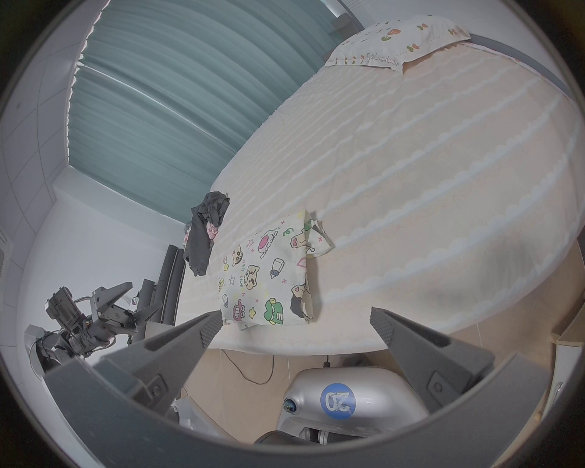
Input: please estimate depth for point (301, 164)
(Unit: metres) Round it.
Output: roughly 0.42 m
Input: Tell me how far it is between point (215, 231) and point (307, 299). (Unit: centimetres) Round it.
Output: roughly 66 cm
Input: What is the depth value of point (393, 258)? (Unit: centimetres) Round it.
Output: roughly 18 cm
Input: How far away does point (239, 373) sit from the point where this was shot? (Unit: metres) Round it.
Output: roughly 0.88 m
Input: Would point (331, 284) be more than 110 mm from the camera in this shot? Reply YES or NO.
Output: YES
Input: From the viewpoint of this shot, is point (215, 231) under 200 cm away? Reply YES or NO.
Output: YES
